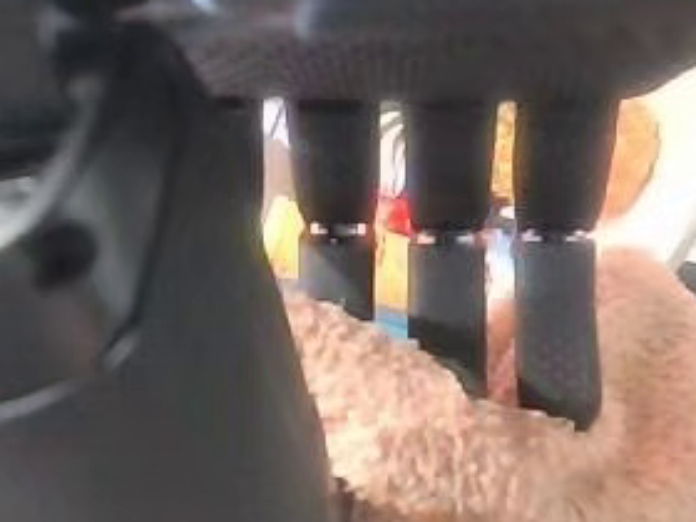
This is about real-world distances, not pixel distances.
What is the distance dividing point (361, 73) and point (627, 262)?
0.237 ft

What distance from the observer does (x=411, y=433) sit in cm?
9.0

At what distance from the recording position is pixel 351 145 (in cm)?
12.6

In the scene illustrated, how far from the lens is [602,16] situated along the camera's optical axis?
61mm

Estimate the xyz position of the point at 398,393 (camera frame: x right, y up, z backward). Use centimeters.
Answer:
(0.6, -1.6, -9.1)

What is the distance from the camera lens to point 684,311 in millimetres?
121

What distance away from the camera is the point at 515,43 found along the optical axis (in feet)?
0.22

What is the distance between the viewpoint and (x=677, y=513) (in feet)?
0.33

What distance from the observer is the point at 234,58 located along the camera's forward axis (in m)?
0.07

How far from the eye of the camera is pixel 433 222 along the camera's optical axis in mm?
125

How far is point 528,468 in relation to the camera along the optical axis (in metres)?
0.09

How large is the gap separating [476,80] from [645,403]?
6.0 centimetres

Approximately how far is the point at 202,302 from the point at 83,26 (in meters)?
0.02

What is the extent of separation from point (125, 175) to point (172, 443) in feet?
0.07

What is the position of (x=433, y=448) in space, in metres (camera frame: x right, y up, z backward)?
(0.010, -0.023, -0.090)

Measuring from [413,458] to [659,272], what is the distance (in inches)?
2.51

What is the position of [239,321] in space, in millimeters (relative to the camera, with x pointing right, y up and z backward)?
(-9, -5, -62)
